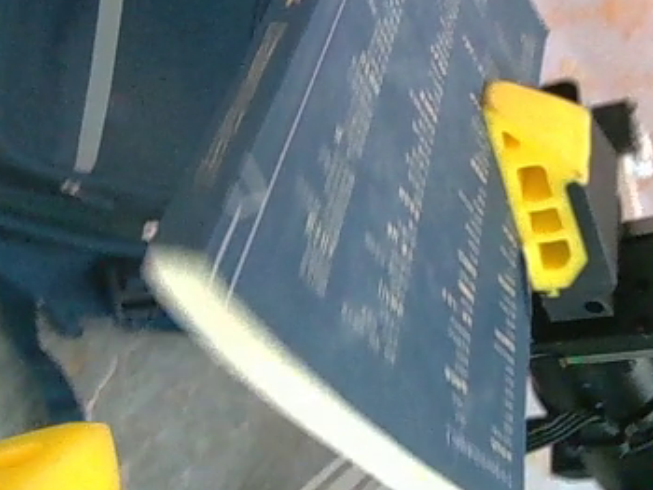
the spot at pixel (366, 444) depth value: 0.142 m
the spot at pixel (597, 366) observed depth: 0.248 m
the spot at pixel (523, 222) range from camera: 0.219 m
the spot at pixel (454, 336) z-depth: 0.172 m
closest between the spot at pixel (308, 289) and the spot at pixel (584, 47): The spot at pixel (308, 289)
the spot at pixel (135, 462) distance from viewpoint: 0.467 m
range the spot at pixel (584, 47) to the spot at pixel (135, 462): 0.523 m
